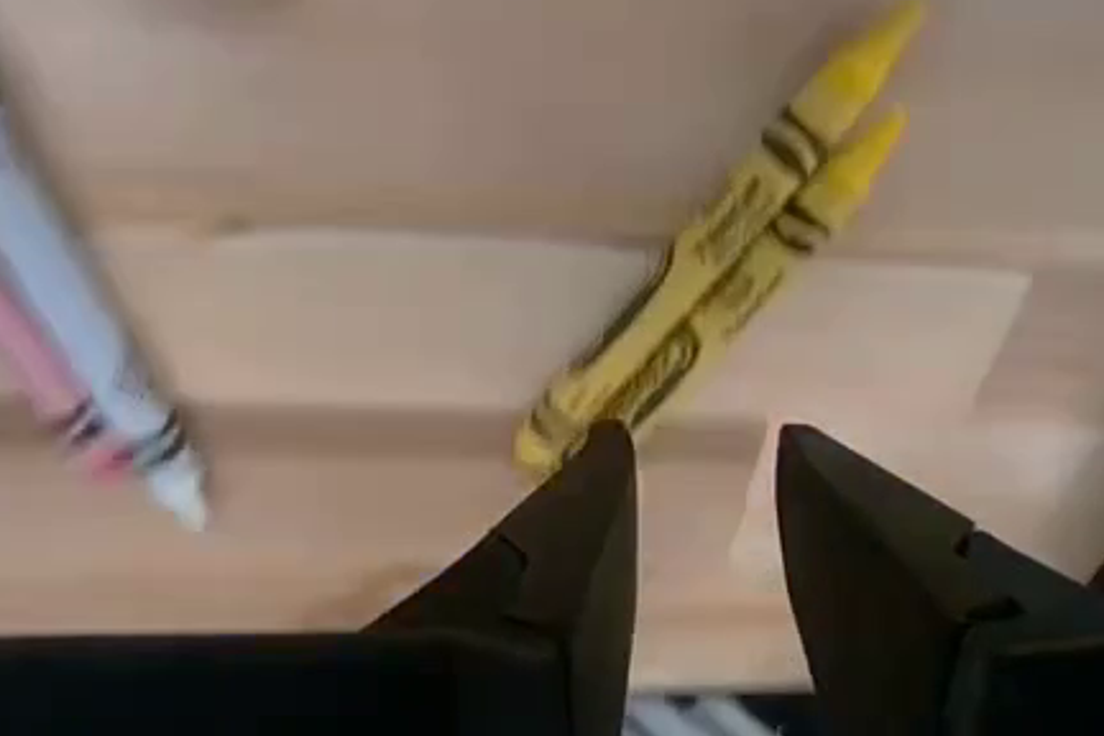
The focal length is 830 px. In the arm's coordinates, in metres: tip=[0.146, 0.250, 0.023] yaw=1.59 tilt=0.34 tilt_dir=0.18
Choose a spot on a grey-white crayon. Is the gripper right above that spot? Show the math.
Grey-white crayon: pixel (26, 215)
Going straight down, the gripper lands at: (696, 316)
Offset right in the image ~ -0.091 m
Offset up in the image ~ 0.025 m
Image right, in the arm's axes = (cos(yaw), sin(yaw)) = (cos(1.59), sin(1.59)) = (-0.019, 1.000)
Image up, in the arm's axes = (-sin(yaw), cos(yaw)) = (-1.000, -0.019)
Move = offset right * image right + offset up * image up = -0.091 * (-0.019, 1.000) + 0.025 * (-1.000, -0.019) = (-0.023, -0.091) m
New position = tip + move = (0.146, 0.250) + (-0.023, -0.091) = (0.123, 0.159) m
Distance to move = sqrt((-0.023)**2 + (-0.091)**2) = 0.094 m
Lined up (within 0.02 m)? 0.094 >= 0.02, so no
